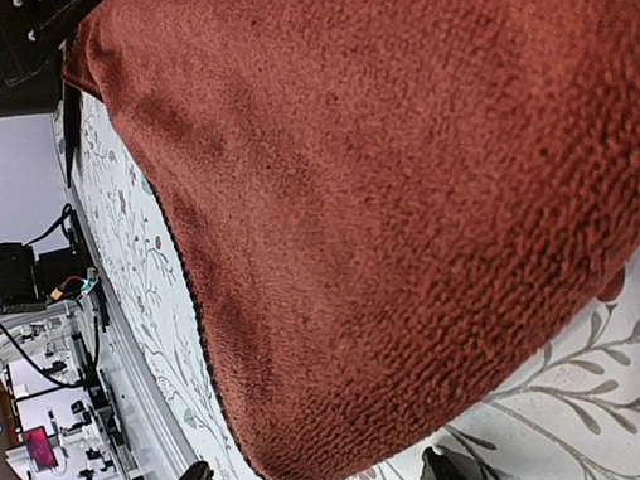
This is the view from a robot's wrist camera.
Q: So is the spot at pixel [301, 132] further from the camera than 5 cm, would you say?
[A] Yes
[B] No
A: [A] Yes
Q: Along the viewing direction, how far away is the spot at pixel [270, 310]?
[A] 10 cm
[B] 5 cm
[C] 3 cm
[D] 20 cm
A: [A] 10 cm
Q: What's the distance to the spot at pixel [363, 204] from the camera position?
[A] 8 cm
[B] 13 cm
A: [A] 8 cm
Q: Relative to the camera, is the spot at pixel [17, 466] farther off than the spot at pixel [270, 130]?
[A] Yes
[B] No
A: [A] Yes
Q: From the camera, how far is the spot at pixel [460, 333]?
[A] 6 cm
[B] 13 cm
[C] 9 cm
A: [A] 6 cm
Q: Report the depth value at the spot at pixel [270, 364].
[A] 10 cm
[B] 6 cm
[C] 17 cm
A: [A] 10 cm
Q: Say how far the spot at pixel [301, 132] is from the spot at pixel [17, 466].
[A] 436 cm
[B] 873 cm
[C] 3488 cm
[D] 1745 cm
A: [A] 436 cm
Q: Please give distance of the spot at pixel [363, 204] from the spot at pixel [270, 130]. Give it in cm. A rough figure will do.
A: 3 cm.
